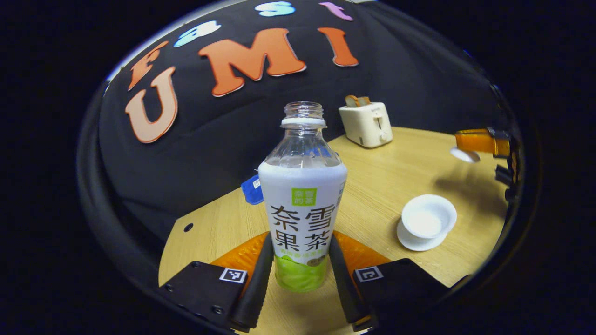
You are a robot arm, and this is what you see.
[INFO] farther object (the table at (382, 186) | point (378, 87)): Point (378, 87).
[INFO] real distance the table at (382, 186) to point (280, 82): 361 mm.
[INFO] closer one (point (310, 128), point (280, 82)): Point (310, 128).
